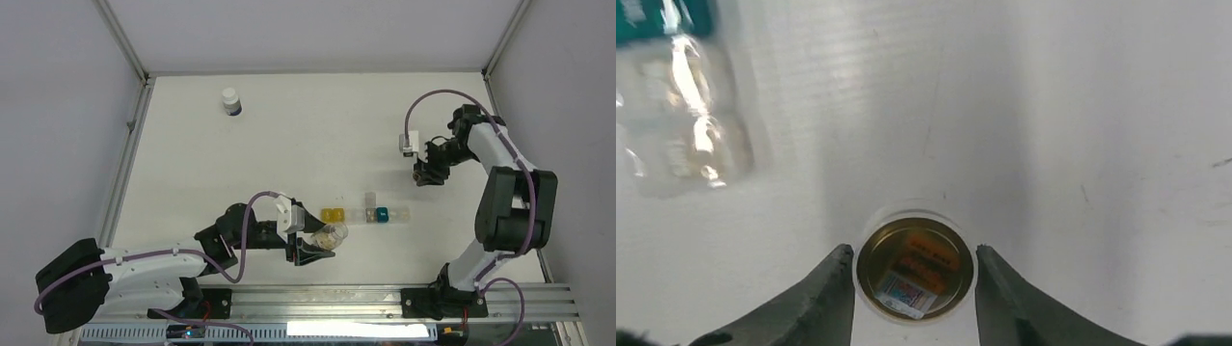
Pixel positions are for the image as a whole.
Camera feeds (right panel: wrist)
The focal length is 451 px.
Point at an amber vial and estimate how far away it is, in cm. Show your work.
Position in the image: (915, 265)
Edges: (864, 294), (964, 244)
Apparent size = sqrt((964 - 864)^2 + (294 - 244)^2) = 112 px
Real size: about 3.5 cm
Depth = focal length * real size / apparent size = 451 * 3.5 / 112 = 14.1 cm
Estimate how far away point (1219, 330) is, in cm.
23.2
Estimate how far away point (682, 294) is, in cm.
21.1
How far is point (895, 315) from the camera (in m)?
0.14
